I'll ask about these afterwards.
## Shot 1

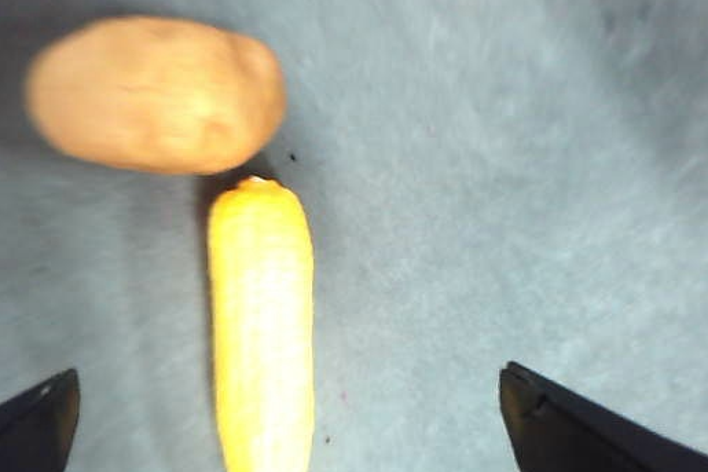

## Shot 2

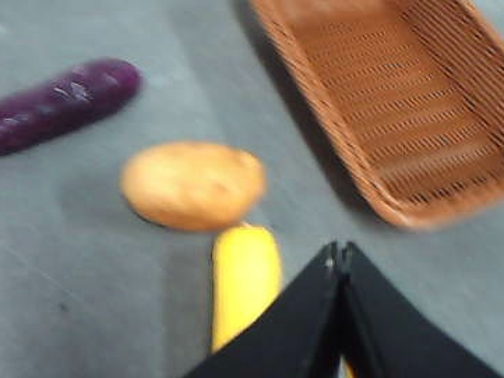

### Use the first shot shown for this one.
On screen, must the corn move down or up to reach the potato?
up

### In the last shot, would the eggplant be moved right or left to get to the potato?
right

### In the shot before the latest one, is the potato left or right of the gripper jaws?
left

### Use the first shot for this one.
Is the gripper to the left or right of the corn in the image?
right

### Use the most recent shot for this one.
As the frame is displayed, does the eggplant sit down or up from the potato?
up

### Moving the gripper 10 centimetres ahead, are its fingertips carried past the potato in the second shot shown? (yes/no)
no

